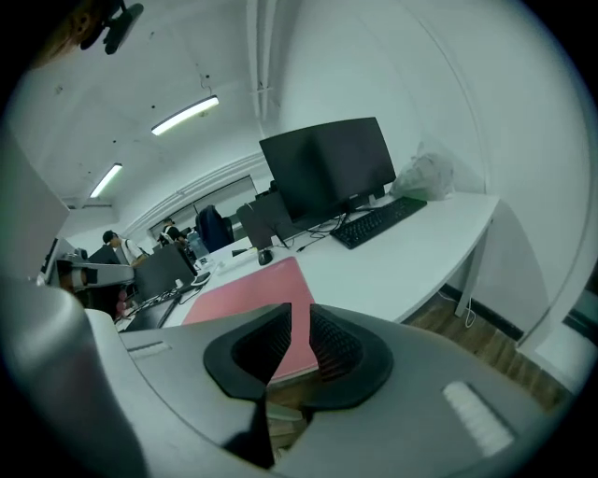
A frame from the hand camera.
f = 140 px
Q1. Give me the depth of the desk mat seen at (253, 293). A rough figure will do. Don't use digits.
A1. Forty centimetres

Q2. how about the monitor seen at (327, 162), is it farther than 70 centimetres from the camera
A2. Nope

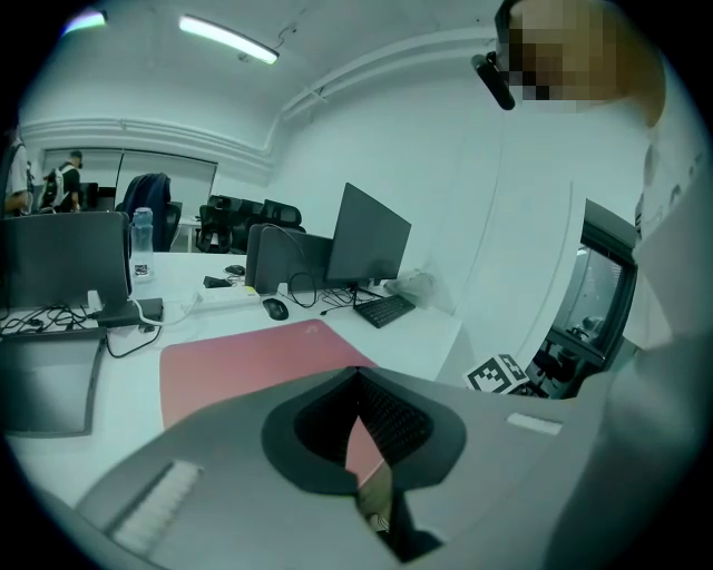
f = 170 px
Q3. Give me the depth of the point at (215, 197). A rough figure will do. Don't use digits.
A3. One hundred seventy-one centimetres

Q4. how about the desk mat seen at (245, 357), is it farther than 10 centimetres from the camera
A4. Yep

